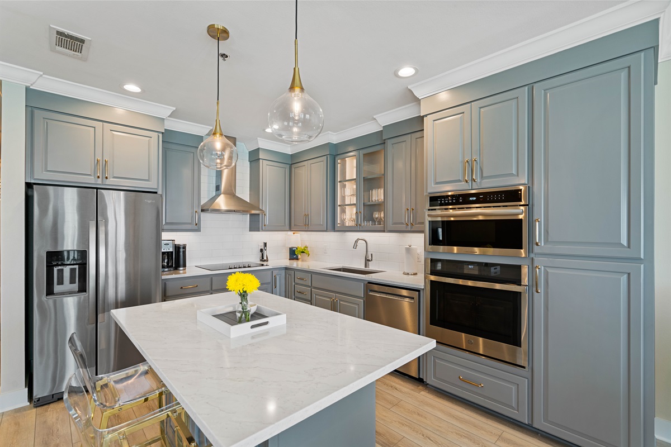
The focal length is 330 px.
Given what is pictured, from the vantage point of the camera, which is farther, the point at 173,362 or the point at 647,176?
the point at 647,176

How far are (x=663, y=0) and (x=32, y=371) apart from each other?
488 cm

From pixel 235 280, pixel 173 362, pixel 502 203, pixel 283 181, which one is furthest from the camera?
pixel 283 181

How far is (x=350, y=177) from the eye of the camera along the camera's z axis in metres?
4.04

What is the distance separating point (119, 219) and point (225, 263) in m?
1.62

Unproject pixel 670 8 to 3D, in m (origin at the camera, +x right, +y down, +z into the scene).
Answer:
(1.74, -1.12, 1.73)

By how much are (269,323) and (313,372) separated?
1.92ft

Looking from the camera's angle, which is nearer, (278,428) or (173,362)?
(278,428)

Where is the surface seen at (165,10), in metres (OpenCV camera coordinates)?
(-0.92, -1.15, 1.80)

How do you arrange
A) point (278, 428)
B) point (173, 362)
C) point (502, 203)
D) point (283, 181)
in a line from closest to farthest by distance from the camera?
point (278, 428)
point (173, 362)
point (502, 203)
point (283, 181)

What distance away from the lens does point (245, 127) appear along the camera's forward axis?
12.7 ft

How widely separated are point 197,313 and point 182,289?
5.84 ft

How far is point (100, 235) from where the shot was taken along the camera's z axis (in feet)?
9.25

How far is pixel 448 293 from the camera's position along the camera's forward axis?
263 centimetres

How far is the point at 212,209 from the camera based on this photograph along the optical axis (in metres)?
3.86

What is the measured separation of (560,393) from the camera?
6.81 feet

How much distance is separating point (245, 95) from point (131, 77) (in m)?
0.87

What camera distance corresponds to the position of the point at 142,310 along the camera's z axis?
209 centimetres

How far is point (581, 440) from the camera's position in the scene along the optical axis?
2.00 metres

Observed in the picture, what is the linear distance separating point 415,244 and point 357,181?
3.24 feet

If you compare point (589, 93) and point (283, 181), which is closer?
point (589, 93)

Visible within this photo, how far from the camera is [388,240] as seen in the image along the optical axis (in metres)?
3.91

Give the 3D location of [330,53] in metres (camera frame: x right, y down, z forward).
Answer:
(-0.04, -1.15, 2.25)
